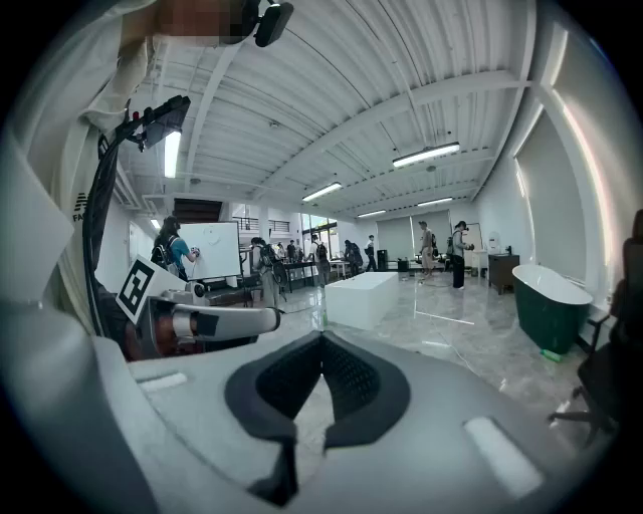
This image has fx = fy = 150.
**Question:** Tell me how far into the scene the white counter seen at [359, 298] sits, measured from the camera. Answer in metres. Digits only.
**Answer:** 1.91

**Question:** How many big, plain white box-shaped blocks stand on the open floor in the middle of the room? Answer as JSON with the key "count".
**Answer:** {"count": 1}

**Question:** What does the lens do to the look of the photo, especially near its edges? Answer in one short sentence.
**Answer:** The wide fisheye lens bends straight lines and leaves the corners dark.

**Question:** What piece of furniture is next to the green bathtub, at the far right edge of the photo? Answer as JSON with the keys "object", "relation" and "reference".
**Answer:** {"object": "black office chair", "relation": "next to", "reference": "green bathtub"}

